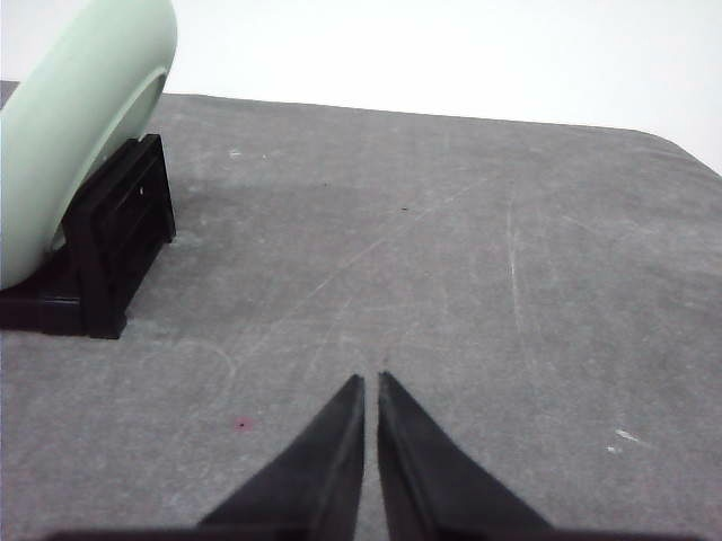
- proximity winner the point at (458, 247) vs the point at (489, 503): The point at (489, 503).
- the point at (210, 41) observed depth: 25.5 inches.
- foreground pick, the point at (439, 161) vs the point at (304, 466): The point at (304, 466).
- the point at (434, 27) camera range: 25.1 inches.
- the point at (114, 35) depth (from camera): 8.7 inches.
